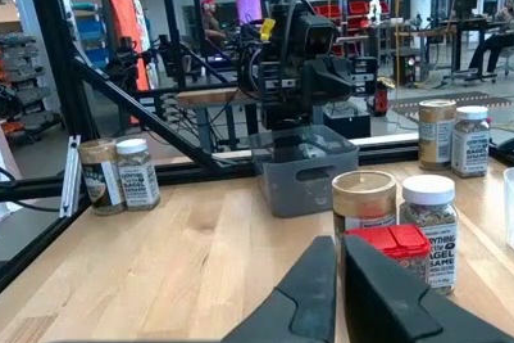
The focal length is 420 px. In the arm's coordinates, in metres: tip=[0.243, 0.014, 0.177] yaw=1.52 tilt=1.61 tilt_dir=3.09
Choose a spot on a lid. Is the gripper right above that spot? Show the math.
Lid: pixel (427, 188)
Going straight down, the gripper lands: below the picture
Gap right in the picture ~ 0.099 m
Gap up in the picture ~ 0.250 m
Picture right, in the arm's axes = (cos(yaw), sin(yaw)) = (cos(1.52), sin(1.52)) = (0.051, 0.999)
Picture up, in the arm's axes = (-sin(yaw), cos(yaw)) = (-0.999, 0.051)
Move = gap right * picture right + gap up * picture up = 0.099 * (0.051, 0.999) + 0.250 * (-0.999, 0.051) = (-0.245, 0.112) m
Target = tip + move = (0.243, 0.014) + (-0.245, 0.112) = (-0.002, 0.126) m
Length of the move = sqrt((-0.245)**2 + 0.112**2) = 0.269 m
Lined up (within 0.02 m)? 0.269 >= 0.02, so no
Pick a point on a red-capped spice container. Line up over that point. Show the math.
Red-capped spice container: pixel (401, 242)
Going straight down, the gripper lands: below the picture
Gap right in the picture ~ 0.066 m
Gap up in the picture ~ 0.204 m
Picture right, in the arm's axes = (cos(yaw), sin(yaw)) = (cos(1.52), sin(1.52)) = (0.051, 0.999)
Picture up, in the arm's axes = (-sin(yaw), cos(yaw)) = (-0.999, 0.051)
Move = gap right * picture right + gap up * picture up = 0.066 * (0.051, 0.999) + 0.204 * (-0.999, 0.051) = (-0.200, 0.076) m
Target = tip + move = (0.243, 0.014) + (-0.200, 0.076) = (0.043, 0.090) m
Length of the move = sqrt((-0.200)**2 + 0.076**2) = 0.214 m
Already lined up (within 0.02 m)? 0.214 >= 0.02, so no
